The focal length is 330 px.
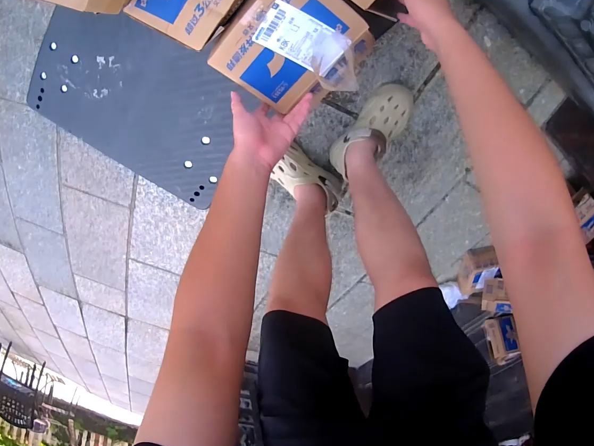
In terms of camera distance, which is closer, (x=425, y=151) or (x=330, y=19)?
(x=330, y=19)

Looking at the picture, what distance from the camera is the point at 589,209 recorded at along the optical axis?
0.79m

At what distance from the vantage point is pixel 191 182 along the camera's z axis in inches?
29.13

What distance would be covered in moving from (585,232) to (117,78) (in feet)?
4.85

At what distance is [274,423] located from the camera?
45.2 cm

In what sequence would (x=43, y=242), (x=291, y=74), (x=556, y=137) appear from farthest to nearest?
(x=43, y=242) > (x=556, y=137) > (x=291, y=74)

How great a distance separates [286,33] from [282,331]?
0.47 metres

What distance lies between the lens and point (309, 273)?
0.65 metres

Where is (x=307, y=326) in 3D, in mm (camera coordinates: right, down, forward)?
(18, 171, 528)

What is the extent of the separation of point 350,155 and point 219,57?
43.7 centimetres

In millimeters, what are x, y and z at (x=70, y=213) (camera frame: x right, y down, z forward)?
(-896, -49, 1079)

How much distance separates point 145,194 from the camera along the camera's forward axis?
101.7cm

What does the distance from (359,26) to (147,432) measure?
55.1 centimetres

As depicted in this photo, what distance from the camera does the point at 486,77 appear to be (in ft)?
0.85

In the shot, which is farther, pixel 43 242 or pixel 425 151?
pixel 43 242

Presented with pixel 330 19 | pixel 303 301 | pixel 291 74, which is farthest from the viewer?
pixel 303 301

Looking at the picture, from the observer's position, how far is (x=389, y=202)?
0.66 metres

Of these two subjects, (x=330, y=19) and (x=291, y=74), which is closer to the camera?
(x=330, y=19)

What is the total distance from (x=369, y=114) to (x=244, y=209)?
498mm

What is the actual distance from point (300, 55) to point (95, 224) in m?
1.07

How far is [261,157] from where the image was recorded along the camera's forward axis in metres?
0.44

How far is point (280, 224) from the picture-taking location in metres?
1.10

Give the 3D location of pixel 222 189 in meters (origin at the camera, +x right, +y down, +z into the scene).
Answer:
(-0.093, -0.042, 0.405)
